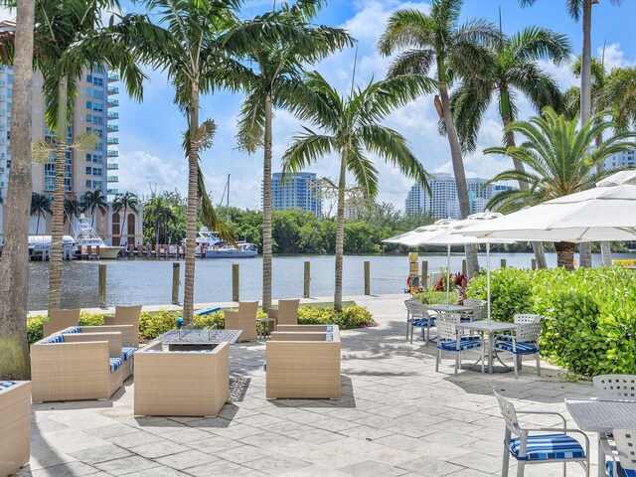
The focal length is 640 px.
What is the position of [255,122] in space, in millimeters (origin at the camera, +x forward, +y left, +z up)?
(15898, 1537, 2864)

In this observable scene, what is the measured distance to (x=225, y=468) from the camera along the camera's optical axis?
542 cm

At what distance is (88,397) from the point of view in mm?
7812

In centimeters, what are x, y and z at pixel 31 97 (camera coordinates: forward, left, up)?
(932, 416, 204)

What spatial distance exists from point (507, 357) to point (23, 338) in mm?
7850

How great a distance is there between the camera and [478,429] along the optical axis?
21.8 ft

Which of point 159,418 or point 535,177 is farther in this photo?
point 535,177

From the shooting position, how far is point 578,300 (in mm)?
9438

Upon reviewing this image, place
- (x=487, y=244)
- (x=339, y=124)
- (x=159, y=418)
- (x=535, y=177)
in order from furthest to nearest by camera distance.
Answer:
(x=535, y=177) > (x=339, y=124) > (x=487, y=244) > (x=159, y=418)

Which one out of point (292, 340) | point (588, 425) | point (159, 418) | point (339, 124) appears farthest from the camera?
point (339, 124)

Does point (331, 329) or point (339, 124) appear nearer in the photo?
point (331, 329)

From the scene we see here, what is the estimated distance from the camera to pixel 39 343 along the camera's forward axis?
25.5 ft

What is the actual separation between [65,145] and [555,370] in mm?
9878

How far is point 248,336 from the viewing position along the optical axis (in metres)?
13.0

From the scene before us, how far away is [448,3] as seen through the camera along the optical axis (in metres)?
22.3

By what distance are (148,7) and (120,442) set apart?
9321 millimetres

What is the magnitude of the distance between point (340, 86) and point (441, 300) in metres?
7.14

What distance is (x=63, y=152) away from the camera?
1280 cm

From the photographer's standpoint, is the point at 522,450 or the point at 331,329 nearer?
the point at 522,450

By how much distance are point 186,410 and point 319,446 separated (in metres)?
1.81

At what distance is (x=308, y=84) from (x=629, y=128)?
20.9 m

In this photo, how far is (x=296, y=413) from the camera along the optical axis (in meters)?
7.28

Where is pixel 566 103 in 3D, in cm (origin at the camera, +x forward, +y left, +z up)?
(2867, -1111, 601)
